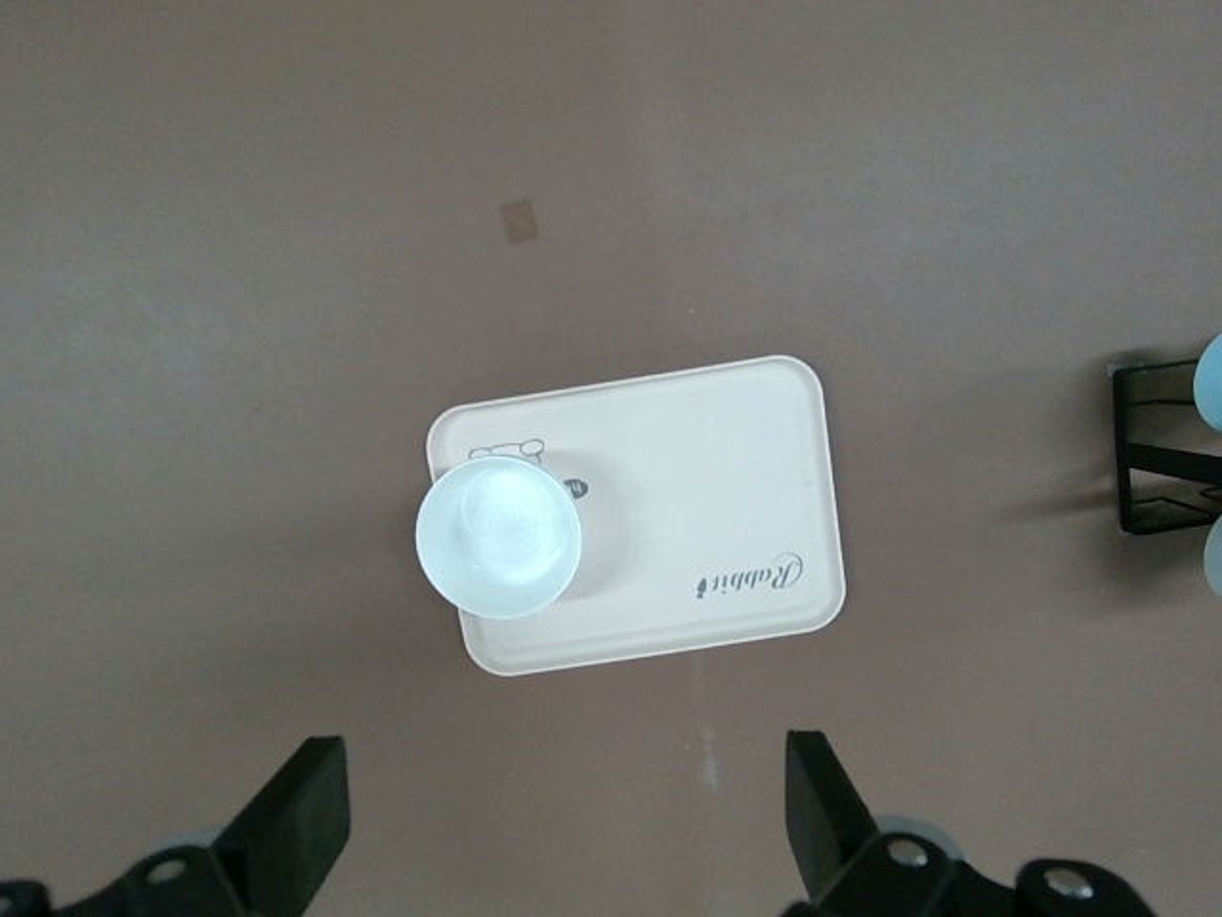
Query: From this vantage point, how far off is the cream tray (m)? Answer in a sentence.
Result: The depth of the cream tray is 0.575 metres.
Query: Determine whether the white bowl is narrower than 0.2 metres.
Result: Yes
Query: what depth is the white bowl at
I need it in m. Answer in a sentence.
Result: In camera coordinates, the white bowl has a depth of 0.571 metres.
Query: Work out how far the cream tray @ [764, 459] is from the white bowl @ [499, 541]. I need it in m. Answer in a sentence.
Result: The distance from the cream tray to the white bowl is 0.215 metres.
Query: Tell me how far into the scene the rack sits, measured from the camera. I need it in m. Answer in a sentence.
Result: The distance between the lens and the rack is 0.535 metres.
